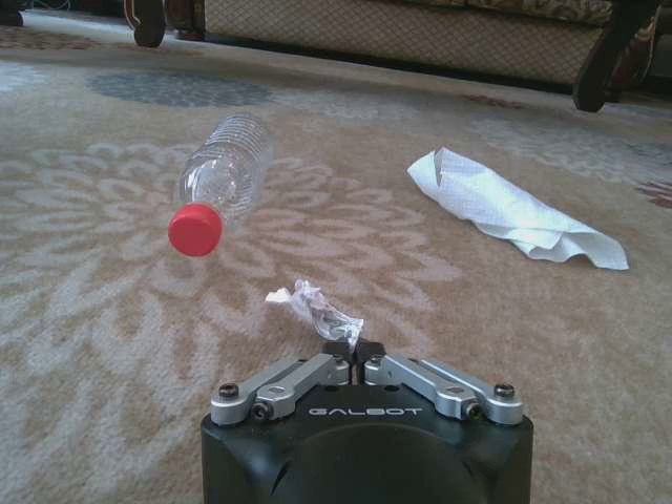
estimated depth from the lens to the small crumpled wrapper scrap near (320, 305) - 9 in.
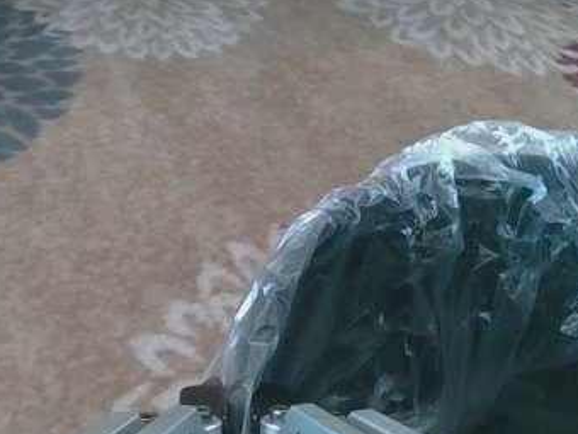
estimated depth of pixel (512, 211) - 10 in.
